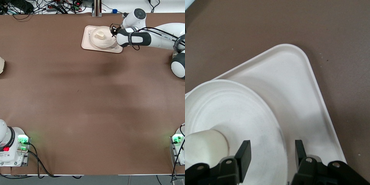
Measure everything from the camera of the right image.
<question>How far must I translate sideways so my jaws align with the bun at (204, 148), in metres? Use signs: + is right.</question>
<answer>-0.086</answer>
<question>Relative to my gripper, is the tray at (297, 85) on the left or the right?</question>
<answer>right</answer>
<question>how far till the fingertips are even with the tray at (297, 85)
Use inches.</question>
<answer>1.1</answer>
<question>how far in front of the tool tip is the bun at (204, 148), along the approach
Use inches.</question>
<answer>0.8</answer>
